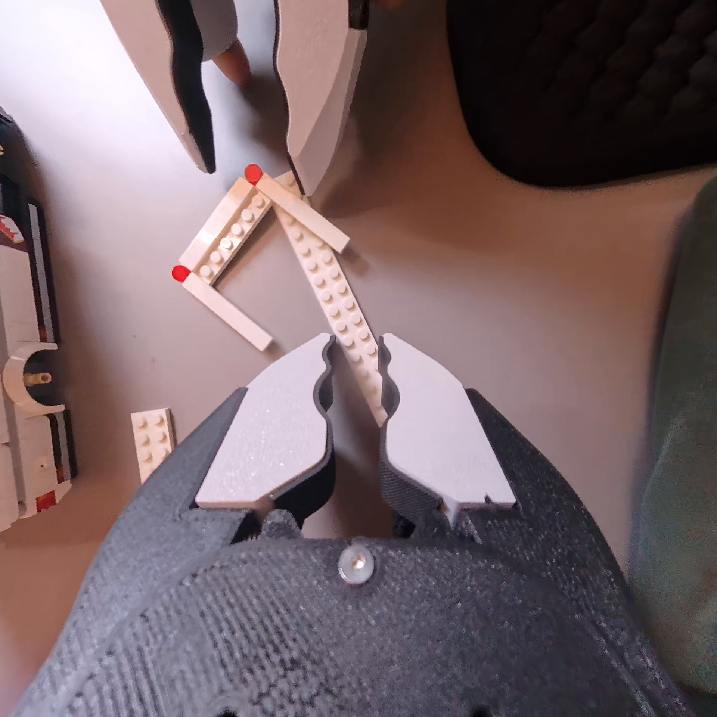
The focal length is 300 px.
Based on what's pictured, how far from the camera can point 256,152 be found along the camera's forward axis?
0.477 feet

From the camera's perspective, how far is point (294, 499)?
6.8cm

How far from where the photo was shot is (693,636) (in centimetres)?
12.7

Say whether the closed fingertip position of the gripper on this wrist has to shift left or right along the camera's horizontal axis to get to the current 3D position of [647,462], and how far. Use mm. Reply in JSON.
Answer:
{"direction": "right", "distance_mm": 141}

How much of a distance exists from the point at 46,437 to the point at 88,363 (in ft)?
0.117

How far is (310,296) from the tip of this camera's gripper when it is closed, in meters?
0.031

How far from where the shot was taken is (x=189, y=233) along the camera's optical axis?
146mm

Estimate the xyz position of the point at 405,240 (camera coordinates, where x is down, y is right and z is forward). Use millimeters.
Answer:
(-58, 23, 148)

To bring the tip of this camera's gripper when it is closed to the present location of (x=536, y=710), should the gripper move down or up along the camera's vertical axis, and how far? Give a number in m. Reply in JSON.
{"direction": "down", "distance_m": 0.052}

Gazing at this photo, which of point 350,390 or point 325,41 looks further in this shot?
point 350,390

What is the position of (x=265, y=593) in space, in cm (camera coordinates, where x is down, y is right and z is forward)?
(3.6, -1.4, 4.6)

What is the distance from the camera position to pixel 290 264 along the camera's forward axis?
14.7 cm

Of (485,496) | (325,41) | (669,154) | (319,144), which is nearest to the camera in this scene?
(485,496)

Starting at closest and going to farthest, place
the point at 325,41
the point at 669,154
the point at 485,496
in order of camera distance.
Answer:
the point at 485,496 → the point at 325,41 → the point at 669,154

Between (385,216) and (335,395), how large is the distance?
9.1 centimetres

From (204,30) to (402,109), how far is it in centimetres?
8.6

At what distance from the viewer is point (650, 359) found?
150 mm

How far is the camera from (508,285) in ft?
0.488

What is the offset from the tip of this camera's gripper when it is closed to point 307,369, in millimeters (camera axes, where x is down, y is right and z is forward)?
(13, -17, -41)

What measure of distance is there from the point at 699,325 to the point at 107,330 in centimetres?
26.9

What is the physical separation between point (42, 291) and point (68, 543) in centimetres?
12.1

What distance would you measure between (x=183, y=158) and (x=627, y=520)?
28.1 centimetres

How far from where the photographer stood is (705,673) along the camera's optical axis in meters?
0.126

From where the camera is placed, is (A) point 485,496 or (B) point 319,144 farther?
(B) point 319,144

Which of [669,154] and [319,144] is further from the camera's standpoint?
[669,154]

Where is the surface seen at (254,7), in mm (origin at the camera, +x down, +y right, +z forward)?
(-168, -50, 144)

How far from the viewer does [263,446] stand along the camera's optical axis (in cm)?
7.5
